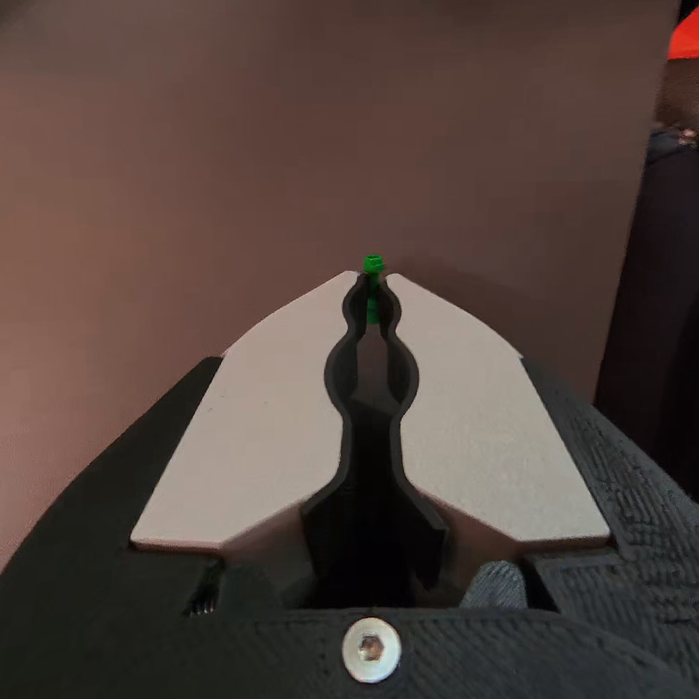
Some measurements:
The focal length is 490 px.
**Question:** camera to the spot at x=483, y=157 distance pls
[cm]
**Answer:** 17.0 centimeters

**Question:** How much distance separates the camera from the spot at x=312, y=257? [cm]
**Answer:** 16.0 centimeters

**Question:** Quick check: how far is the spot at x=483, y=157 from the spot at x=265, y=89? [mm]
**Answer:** 79 millimeters

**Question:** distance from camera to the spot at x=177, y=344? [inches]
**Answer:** 6.0 inches

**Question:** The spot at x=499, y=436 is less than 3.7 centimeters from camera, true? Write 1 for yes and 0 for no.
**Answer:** 0

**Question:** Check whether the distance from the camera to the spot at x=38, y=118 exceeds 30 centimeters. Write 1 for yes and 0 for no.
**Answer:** 0

